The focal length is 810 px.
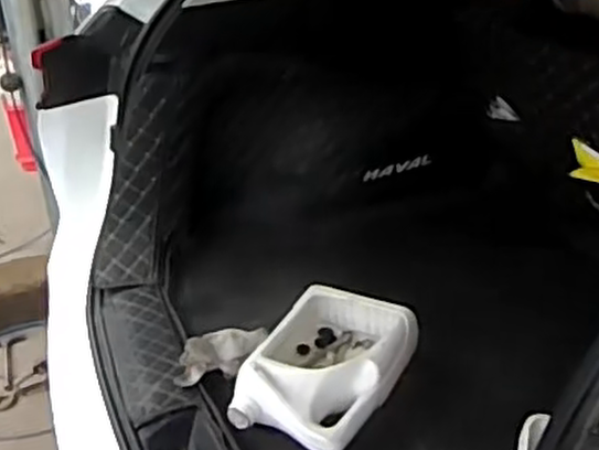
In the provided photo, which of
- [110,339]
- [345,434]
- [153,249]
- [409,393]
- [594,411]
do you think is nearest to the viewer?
[594,411]

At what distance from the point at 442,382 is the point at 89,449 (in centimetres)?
57.7

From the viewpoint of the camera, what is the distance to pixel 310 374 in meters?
1.20

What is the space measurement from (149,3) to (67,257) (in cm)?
52.3

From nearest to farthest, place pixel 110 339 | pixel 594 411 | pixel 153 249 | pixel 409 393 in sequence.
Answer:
pixel 594 411 → pixel 409 393 → pixel 110 339 → pixel 153 249

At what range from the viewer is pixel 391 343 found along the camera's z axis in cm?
125.1

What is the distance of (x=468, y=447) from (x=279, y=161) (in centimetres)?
72.7

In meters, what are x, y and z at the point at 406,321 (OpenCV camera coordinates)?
(0.172, 0.155, 1.290)

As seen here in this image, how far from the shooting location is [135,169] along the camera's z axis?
1.52 meters

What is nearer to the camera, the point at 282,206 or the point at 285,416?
the point at 285,416

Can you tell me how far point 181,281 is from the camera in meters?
1.62

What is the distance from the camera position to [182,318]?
1476 millimetres

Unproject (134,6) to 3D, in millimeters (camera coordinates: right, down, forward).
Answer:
(-297, -393, 1464)

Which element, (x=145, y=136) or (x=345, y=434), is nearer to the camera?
(x=345, y=434)

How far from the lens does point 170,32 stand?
1.43 meters

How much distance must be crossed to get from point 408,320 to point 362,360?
0.388 ft

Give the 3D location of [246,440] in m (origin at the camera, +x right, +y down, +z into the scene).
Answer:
(-0.079, 0.325, 1.211)

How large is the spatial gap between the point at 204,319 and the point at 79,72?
20.16 inches

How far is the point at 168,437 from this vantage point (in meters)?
1.21

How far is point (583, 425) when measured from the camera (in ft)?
1.86

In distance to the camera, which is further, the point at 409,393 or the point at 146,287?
the point at 146,287

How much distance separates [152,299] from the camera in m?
1.51

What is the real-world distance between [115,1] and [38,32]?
1.07 meters
